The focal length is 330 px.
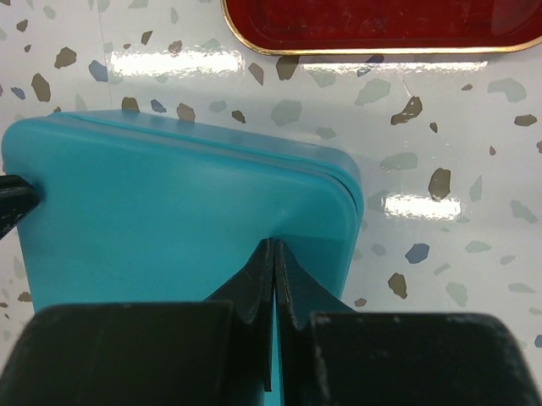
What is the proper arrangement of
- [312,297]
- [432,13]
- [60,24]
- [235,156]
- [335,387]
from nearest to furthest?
[335,387] → [312,297] → [235,156] → [432,13] → [60,24]

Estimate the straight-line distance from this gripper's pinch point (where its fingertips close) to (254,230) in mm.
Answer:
12

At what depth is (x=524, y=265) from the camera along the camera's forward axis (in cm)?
19.9

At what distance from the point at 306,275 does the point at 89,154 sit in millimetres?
122

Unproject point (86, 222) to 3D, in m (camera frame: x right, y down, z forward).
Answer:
(-0.099, 0.008, 0.171)

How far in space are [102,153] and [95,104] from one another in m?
0.10

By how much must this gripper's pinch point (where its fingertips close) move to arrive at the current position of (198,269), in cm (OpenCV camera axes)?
(-3.7, 1.2, 1.4)

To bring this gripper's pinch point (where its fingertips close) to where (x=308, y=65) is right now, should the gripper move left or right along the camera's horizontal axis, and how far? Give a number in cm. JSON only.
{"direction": "right", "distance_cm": 1.9}

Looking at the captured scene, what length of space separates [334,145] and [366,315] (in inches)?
6.98

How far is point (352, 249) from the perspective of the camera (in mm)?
147

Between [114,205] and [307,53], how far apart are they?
0.416 ft

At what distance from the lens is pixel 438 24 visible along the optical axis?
17.0 cm

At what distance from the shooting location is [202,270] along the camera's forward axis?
16.3 cm

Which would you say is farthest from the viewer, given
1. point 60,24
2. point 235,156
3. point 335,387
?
point 60,24

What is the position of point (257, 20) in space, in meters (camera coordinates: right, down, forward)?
(-0.012, -0.106, 0.187)

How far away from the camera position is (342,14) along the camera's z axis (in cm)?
17.8

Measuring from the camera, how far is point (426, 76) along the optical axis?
18.0 centimetres

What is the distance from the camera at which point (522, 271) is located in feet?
0.66

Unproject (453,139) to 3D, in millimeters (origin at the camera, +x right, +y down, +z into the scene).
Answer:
(99, -39, 187)

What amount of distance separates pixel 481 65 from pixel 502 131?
0.04m

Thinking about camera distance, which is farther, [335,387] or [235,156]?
[235,156]

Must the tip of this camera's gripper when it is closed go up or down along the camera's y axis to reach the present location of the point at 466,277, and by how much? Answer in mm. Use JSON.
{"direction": "down", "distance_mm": 26}

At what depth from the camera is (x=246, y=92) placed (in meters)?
0.20

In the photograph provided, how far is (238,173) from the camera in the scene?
0.474 feet

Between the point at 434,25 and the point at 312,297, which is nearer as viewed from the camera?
the point at 312,297

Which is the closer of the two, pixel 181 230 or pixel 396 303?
pixel 181 230

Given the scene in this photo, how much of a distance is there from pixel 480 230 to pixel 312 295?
0.16 m
